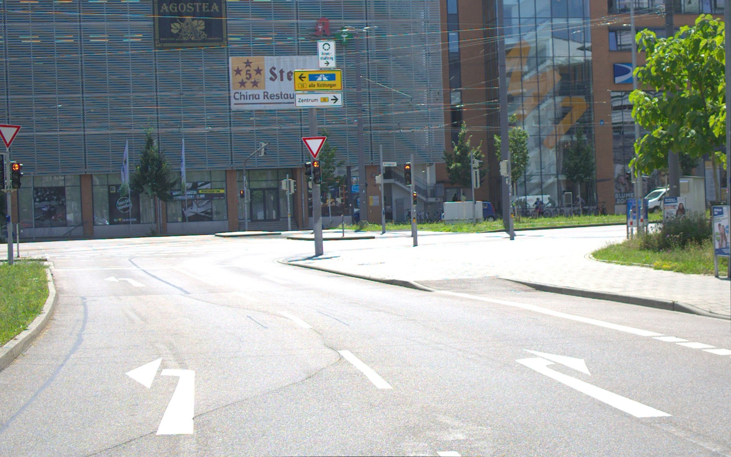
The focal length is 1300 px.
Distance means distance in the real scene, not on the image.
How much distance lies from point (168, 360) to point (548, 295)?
36.9 ft

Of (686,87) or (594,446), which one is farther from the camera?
(686,87)

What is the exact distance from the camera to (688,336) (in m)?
15.3

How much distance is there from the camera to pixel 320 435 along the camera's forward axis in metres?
8.99

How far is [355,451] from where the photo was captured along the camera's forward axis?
8.34 metres

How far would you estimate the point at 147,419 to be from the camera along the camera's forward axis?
32.1 ft

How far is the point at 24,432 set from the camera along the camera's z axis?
30.5 feet

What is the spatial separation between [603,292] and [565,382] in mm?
11334

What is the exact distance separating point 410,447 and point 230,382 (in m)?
3.58

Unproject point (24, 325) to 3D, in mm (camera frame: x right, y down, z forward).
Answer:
(-4066, 1217, 15688)

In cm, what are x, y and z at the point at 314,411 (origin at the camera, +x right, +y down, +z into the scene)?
(-37, 143, 1006)

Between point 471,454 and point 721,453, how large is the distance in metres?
1.55

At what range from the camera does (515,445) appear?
8426 mm

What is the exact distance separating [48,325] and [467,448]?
977cm

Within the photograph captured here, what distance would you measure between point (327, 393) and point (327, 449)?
261 centimetres

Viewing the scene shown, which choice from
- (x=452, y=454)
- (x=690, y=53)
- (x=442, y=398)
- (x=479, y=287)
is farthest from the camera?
(x=690, y=53)

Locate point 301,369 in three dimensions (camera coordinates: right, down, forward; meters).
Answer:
(-0.60, 1.41, 12.78)

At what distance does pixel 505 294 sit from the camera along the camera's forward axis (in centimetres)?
2387

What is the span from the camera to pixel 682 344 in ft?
47.2

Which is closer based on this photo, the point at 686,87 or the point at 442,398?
the point at 442,398

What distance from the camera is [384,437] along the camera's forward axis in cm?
880

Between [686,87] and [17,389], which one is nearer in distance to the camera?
[17,389]

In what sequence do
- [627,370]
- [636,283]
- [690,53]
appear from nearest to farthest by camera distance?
[627,370] < [636,283] < [690,53]
